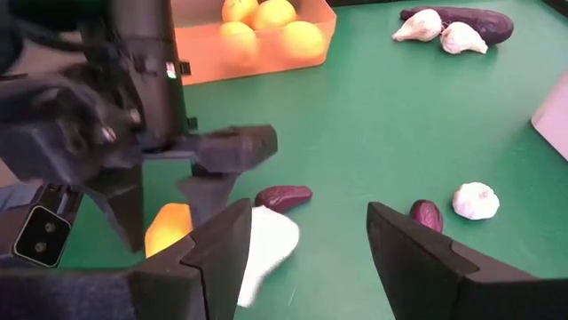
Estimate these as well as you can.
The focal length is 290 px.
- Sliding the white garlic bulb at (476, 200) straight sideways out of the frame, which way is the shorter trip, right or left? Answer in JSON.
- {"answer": "right"}
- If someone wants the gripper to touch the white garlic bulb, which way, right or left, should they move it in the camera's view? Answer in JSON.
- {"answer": "right"}
